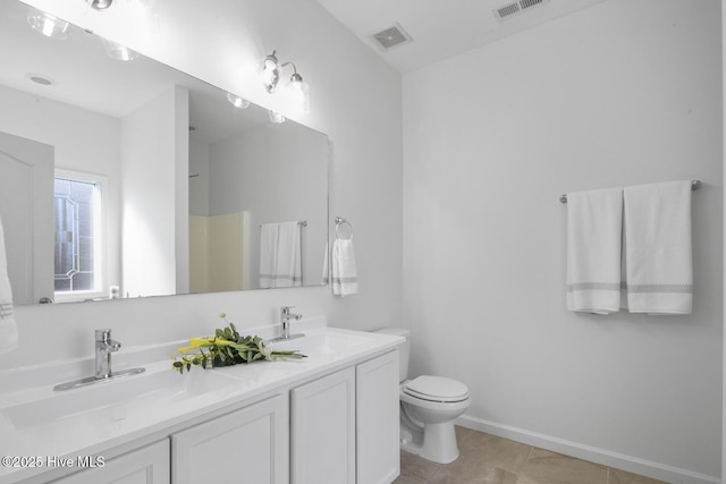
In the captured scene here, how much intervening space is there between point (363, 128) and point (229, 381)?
6.16ft

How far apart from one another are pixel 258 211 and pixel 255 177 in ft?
0.55

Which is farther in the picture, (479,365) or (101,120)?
(479,365)

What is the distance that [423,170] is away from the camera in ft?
9.61

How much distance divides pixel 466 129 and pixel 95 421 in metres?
2.59

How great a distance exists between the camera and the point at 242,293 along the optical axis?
5.89ft

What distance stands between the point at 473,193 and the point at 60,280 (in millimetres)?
2334

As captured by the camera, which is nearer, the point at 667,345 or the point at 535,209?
the point at 667,345

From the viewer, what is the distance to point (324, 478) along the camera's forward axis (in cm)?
142

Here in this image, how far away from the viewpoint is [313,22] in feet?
7.36

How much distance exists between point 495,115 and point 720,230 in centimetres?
140

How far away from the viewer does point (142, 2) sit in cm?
141

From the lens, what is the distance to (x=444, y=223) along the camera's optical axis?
281 centimetres

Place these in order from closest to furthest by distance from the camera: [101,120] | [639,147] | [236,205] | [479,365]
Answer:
[101,120] → [236,205] → [639,147] → [479,365]

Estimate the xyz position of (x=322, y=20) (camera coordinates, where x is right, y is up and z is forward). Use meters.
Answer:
(-0.24, 1.34, 2.31)

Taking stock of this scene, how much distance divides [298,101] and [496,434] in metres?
2.44

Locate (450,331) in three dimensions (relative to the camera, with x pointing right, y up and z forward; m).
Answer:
(0.64, -0.65, 2.77)

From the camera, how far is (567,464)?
2.20m

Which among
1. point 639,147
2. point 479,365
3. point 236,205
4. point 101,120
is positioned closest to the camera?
point 101,120

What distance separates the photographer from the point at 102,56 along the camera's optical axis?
1351 mm

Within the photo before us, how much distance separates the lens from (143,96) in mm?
1443

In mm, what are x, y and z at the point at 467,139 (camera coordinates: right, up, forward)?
(751, 730, 2730)

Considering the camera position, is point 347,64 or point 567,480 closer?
point 567,480
